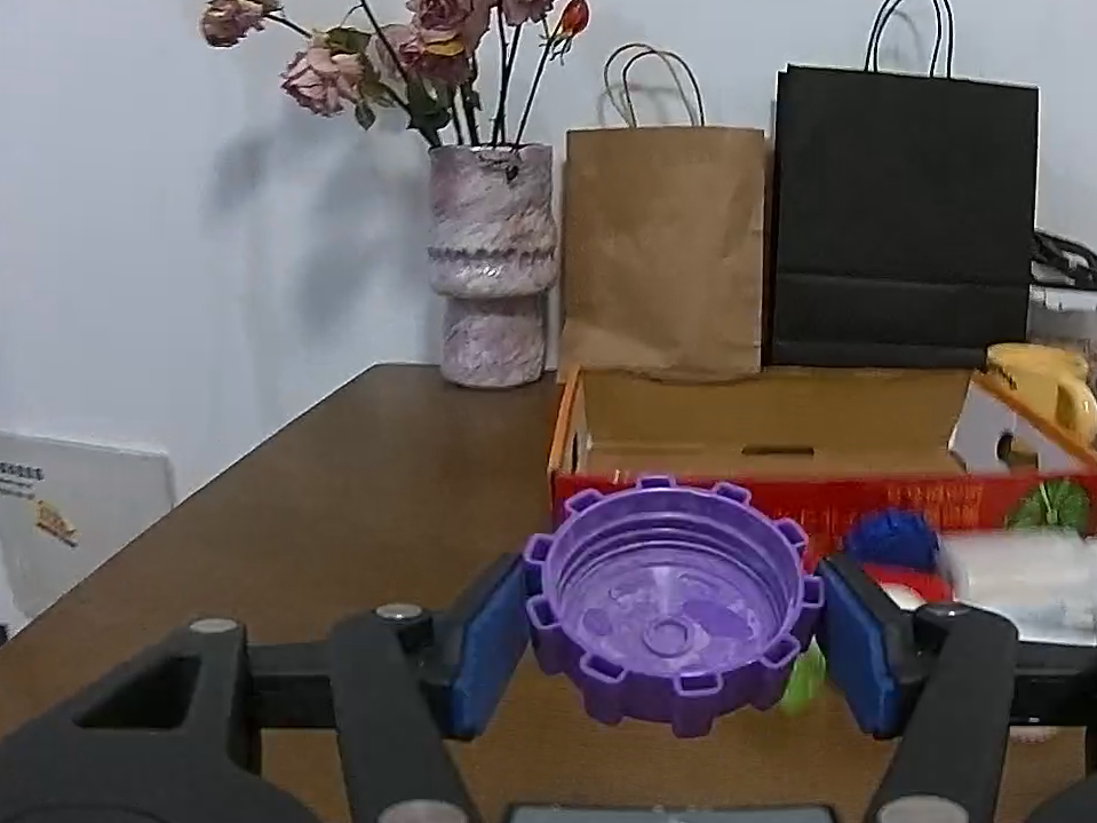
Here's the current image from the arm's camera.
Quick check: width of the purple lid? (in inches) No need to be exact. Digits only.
2

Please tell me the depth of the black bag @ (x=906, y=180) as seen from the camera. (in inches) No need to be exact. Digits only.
31

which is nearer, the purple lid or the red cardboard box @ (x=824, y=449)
purple lid

